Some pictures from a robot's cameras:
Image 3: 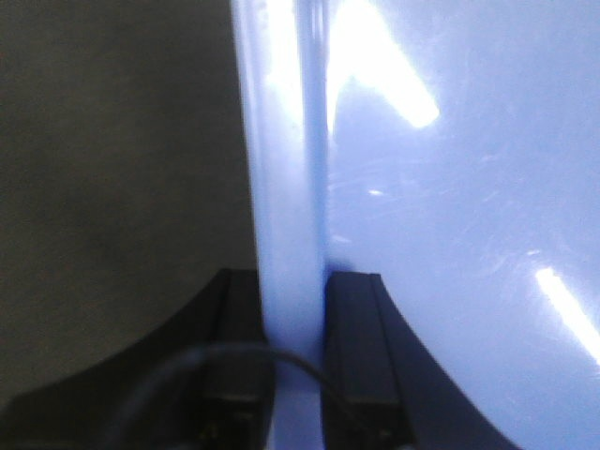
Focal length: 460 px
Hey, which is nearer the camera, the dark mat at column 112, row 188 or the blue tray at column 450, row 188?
blue tray

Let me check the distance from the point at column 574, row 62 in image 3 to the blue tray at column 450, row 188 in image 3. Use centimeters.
5.0

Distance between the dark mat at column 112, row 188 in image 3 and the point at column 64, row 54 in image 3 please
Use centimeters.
9.1

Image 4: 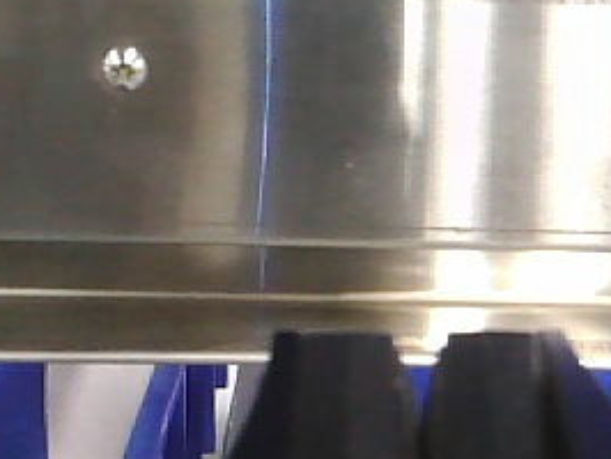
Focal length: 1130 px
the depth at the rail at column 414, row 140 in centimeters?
25.4

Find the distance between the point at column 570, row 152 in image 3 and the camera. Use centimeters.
14.1

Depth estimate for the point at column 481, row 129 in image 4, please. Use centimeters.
25.2

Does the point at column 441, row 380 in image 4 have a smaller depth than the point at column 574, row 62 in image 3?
yes

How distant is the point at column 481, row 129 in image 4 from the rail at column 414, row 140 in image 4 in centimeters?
1.5

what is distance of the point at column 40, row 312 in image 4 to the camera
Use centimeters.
27.8

